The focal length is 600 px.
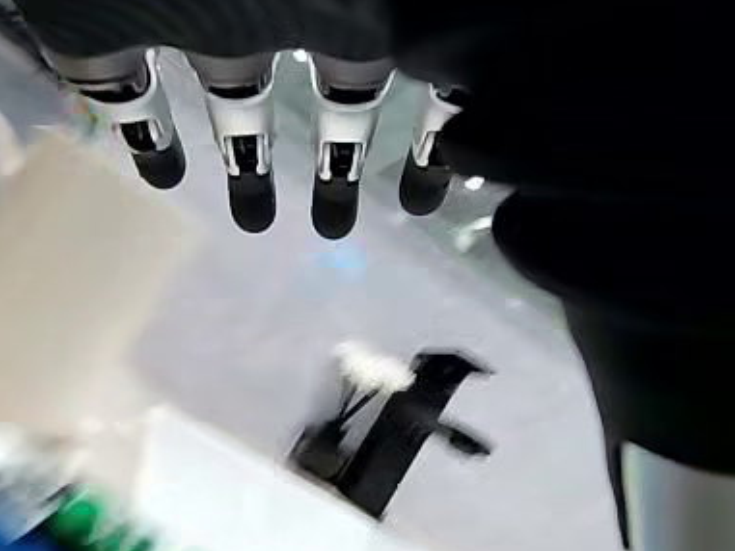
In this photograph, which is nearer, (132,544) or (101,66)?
(101,66)

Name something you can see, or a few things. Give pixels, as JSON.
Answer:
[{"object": "cup", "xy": [26, 289]}]

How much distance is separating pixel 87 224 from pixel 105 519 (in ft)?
0.394

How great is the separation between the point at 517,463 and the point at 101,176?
54.4 centimetres

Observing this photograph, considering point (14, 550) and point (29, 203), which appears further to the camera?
point (29, 203)

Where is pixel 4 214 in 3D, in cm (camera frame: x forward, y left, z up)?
(21.9, 14.0, 2.3)

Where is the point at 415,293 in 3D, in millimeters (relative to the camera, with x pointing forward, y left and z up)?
(606, -46, -19)

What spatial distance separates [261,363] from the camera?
542 mm

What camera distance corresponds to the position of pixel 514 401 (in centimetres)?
64.0

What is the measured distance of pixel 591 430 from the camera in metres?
0.671

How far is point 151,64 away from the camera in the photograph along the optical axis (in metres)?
0.115

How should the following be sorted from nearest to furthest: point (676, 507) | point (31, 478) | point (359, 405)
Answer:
point (676, 507) < point (31, 478) < point (359, 405)

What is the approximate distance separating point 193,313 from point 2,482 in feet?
1.322

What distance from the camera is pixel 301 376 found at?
0.557 meters

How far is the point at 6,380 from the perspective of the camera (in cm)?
20.7

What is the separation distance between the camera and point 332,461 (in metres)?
0.535

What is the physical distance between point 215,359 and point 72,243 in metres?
0.322

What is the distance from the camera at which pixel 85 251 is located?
0.720ft
